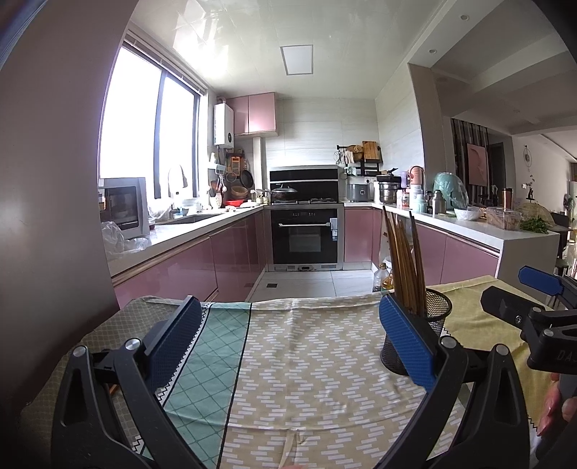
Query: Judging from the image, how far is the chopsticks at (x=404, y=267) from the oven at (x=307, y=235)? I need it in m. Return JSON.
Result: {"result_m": 2.22}
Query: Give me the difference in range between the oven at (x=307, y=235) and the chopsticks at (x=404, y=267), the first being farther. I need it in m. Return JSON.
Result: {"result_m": 2.22}
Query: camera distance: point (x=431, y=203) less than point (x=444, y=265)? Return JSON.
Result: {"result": false}
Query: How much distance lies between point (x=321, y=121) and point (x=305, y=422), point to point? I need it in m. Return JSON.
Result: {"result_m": 3.13}
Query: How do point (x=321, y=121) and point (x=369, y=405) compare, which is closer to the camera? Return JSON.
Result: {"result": "point (x=369, y=405)"}
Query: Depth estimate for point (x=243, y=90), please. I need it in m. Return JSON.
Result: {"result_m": 2.33}
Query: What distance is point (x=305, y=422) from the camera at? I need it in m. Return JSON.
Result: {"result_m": 0.17}
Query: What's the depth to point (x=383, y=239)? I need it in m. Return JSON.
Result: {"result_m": 2.11}
